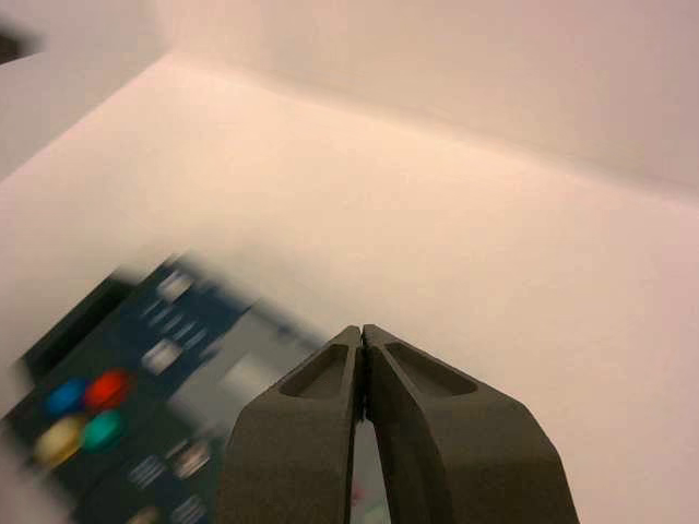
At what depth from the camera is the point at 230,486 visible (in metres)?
0.07

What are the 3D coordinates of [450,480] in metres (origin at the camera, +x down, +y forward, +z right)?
(0.033, 0.069, 0.015)

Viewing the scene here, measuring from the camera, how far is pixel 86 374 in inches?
14.74

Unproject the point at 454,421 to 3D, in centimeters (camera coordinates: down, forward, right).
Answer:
(2.7, 7.9, 1.8)

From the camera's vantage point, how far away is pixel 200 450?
334 millimetres

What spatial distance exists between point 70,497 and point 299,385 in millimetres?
330

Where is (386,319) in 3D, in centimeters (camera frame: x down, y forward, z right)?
(5.4, 43.8, 3.4)

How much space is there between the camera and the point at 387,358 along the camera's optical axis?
0.11 metres

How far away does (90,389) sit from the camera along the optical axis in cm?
36.6

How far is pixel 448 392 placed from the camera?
0.09 meters

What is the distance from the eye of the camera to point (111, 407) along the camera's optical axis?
1.170 feet

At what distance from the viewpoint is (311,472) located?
69 millimetres

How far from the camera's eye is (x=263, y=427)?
7.7 centimetres
